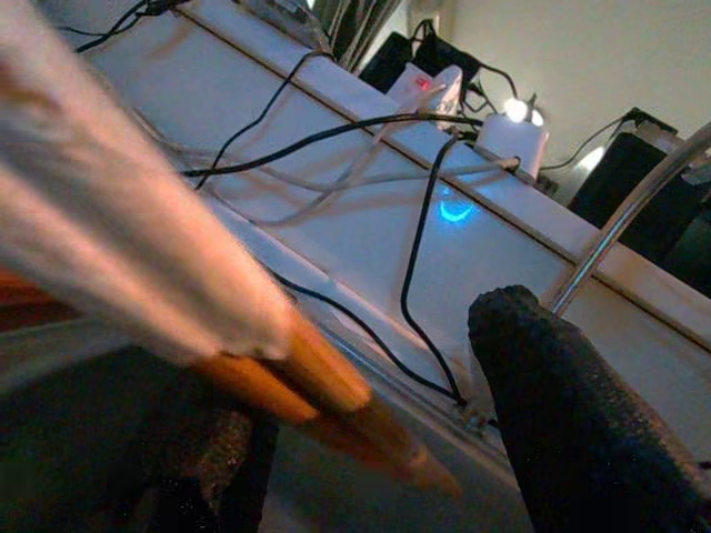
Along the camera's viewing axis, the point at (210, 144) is 0.506 m out.
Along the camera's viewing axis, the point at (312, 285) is 0.495 m out.
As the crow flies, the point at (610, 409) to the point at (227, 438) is 0.054 m.
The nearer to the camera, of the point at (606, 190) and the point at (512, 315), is the point at (512, 315).
